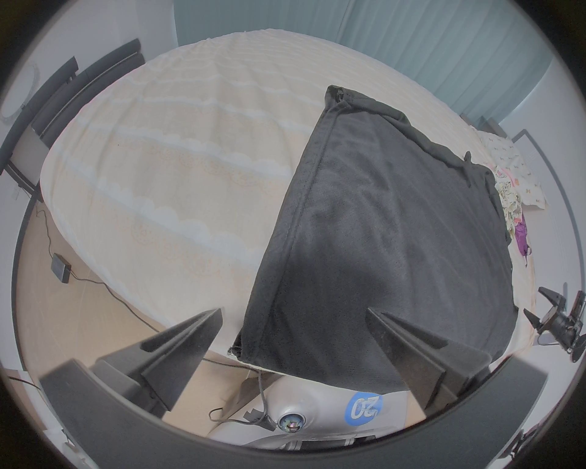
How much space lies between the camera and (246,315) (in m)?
0.093

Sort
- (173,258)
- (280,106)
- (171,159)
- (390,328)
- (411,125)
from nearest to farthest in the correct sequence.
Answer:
(390,328) < (173,258) < (171,159) < (280,106) < (411,125)

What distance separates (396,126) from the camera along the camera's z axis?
0.196 metres

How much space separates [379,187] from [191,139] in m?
0.201

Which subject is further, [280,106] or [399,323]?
[280,106]

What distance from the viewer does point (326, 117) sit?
171mm

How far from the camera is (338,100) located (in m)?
0.183

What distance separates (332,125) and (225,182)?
5.69 inches

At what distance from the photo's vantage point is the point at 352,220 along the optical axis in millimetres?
128

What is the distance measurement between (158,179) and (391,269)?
221 millimetres

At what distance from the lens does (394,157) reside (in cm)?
17.1

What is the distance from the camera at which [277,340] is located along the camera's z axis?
3.73 inches

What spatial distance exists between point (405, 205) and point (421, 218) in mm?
26

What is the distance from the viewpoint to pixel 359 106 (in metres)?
0.189

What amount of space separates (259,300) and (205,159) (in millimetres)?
130

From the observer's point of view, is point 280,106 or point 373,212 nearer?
point 373,212

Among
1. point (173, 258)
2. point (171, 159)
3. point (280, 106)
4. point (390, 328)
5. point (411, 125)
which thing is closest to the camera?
point (390, 328)

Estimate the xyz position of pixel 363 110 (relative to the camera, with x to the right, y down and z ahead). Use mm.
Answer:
(110, -190, 192)

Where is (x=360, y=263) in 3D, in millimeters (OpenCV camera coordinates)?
(54, 22, 117)

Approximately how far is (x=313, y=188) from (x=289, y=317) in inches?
4.02

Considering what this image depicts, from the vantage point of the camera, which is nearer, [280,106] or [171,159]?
[171,159]

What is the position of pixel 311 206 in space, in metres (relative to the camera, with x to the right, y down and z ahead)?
(0.015, -0.022, 0.125)

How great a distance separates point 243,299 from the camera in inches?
3.94
